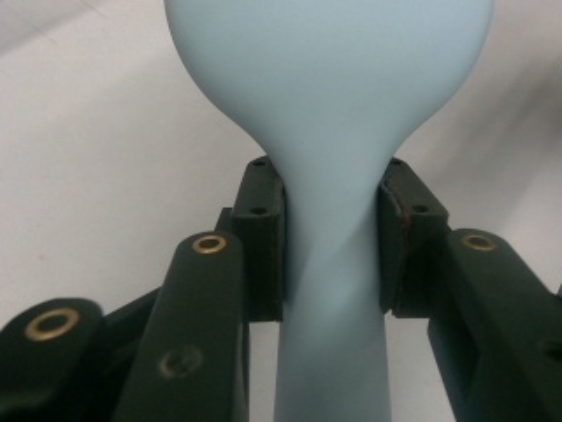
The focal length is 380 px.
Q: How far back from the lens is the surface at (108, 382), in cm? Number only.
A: 6.1
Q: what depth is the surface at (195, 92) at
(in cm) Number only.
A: 20.2
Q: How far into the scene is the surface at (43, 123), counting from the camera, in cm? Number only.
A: 18.7
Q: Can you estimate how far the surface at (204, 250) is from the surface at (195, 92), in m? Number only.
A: 0.146
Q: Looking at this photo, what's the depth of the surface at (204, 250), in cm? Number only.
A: 7.7
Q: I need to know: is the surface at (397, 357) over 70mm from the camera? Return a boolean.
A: true
